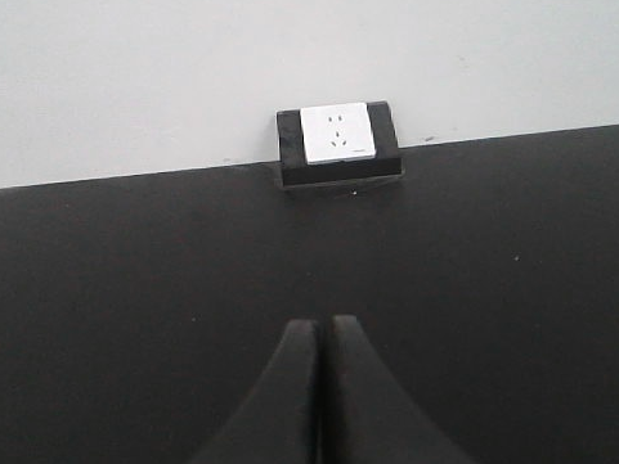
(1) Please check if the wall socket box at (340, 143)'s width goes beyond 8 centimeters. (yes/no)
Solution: yes
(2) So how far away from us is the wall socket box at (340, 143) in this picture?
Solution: Estimated at 772 millimeters.
